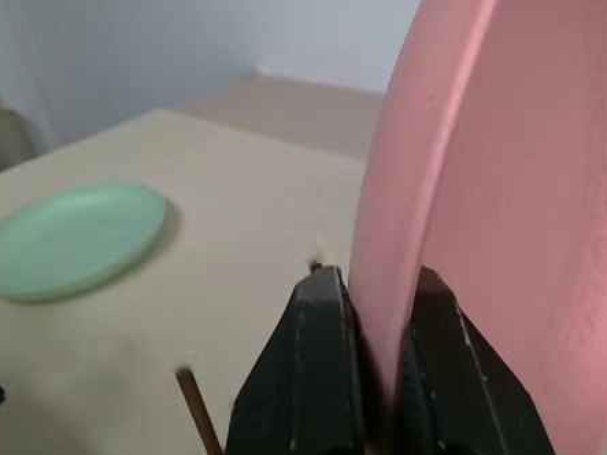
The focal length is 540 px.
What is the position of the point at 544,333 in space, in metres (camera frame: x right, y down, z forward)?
(0.080, 0.035, 0.177)

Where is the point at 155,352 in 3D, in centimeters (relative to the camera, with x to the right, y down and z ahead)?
(-10.7, 9.1, 39.2)

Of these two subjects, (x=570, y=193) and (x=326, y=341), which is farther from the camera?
(x=570, y=193)

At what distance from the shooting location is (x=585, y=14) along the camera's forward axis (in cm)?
13.8

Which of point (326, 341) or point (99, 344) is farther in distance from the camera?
point (99, 344)

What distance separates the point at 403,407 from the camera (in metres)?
0.07

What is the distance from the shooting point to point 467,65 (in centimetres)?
6.3

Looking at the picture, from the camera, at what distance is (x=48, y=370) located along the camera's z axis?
1.284 ft

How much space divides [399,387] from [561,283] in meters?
0.13

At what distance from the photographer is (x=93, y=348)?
407 millimetres

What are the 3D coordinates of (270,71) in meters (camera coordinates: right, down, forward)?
(-0.055, -0.261, 0.916)

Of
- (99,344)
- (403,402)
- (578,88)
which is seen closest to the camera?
(403,402)

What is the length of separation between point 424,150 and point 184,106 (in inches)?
34.00

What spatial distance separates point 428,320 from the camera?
0.07 meters

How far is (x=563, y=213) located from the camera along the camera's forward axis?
16.9cm

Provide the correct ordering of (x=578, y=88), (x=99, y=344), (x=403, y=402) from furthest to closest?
(x=99, y=344)
(x=578, y=88)
(x=403, y=402)

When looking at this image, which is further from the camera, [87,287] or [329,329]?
[87,287]

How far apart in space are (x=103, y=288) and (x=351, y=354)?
452mm

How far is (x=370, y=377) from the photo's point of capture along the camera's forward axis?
0.07 m

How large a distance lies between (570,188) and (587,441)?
0.288 ft

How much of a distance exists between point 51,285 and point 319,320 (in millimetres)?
454

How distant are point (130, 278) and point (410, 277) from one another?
17.76 inches

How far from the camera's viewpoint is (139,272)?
49.1cm
